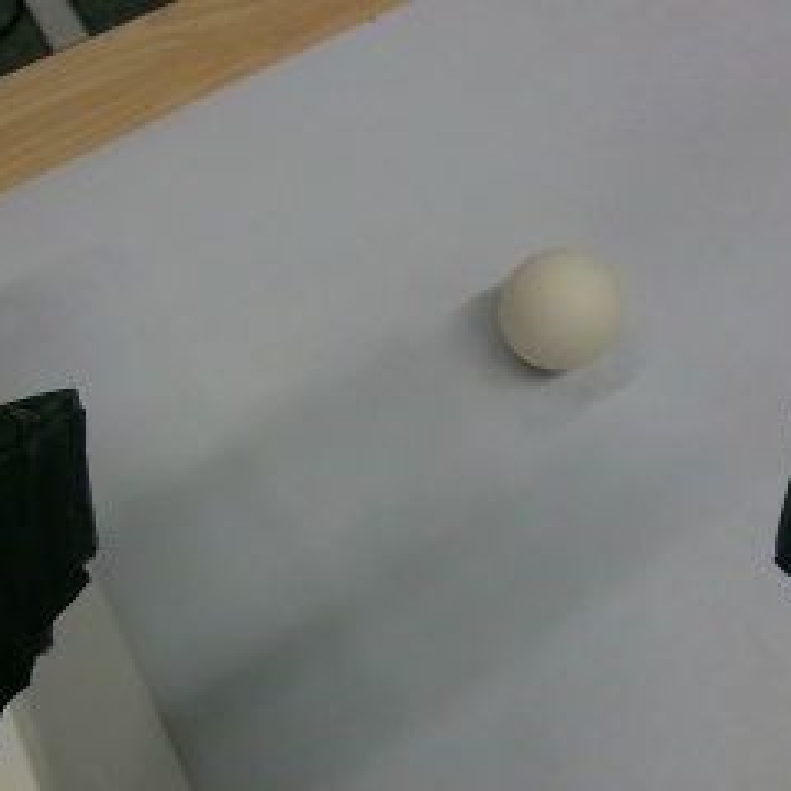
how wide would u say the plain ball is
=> 38 mm
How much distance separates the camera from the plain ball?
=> 221 mm
